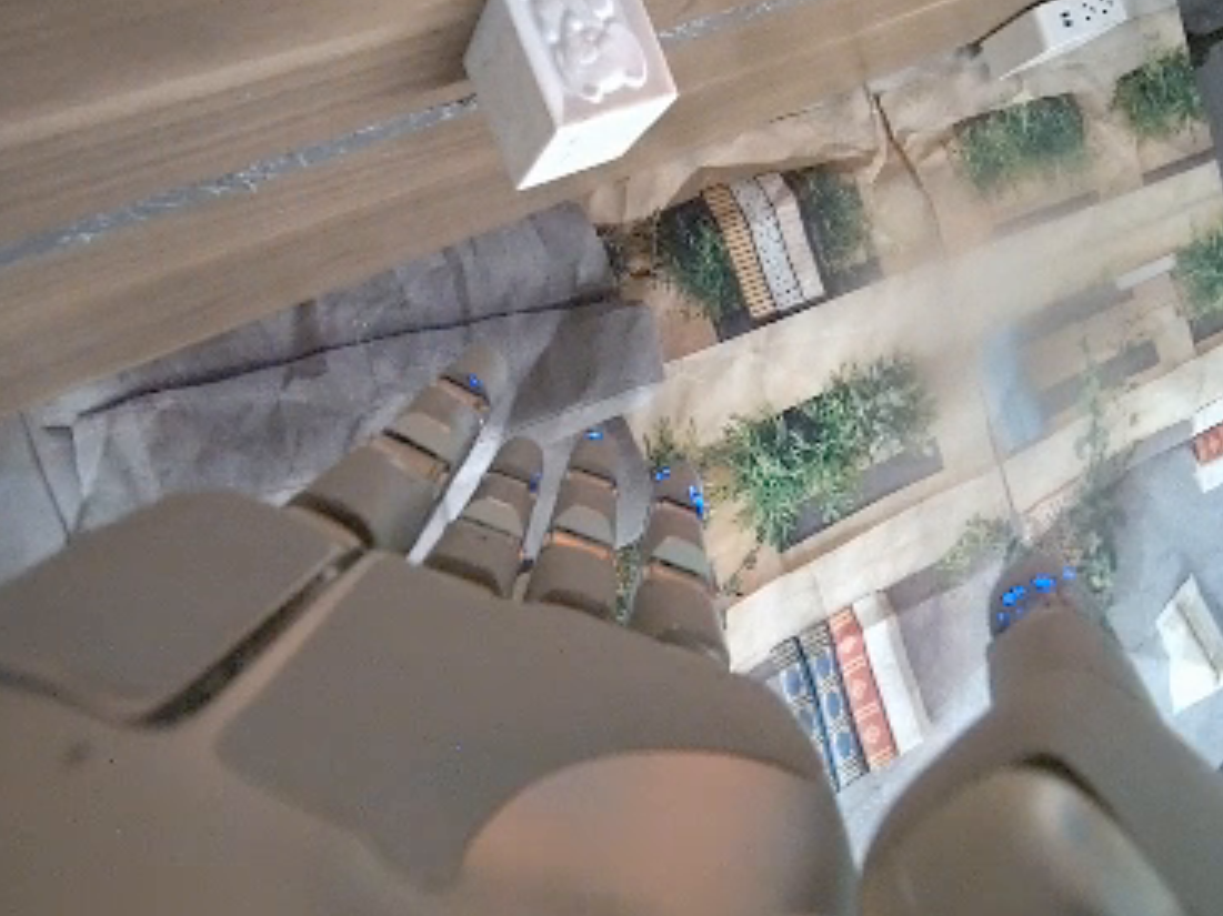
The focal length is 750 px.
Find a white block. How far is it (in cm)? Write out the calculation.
Location: (571, 64)
Edges: (479, 100), (652, 31)
Apparent size = √((652 - 479)² + (100 - 31)²) = 186 px
Physical size ≈ 6.9 cm
Distance from the camera = focal length × physical size / apparent size = 750 × 6.9 / 186 = 27.8 cm
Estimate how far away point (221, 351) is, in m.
0.524
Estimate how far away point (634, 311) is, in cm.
62.4
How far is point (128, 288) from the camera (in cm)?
35.6
